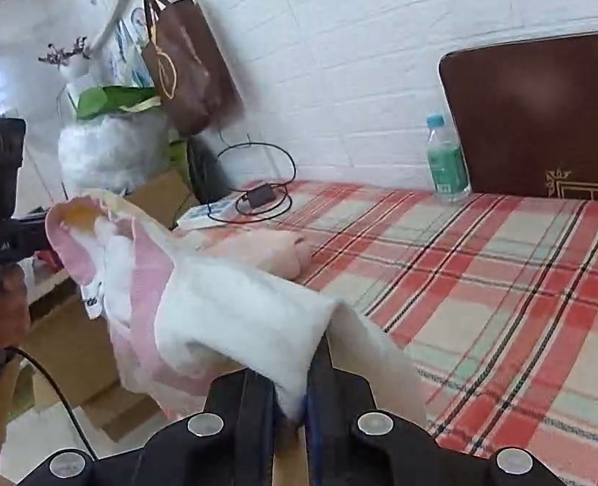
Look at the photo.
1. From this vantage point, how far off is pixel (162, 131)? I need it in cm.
Its depth is about 147.4 centimeters.
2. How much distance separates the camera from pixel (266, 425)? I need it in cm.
About 8.4 centimeters.
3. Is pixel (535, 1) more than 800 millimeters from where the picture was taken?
Nope
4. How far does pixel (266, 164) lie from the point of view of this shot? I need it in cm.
Approximately 128.4 centimeters.
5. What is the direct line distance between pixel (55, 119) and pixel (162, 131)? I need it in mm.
roughly 1102 millimeters
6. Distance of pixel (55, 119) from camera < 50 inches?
Nope
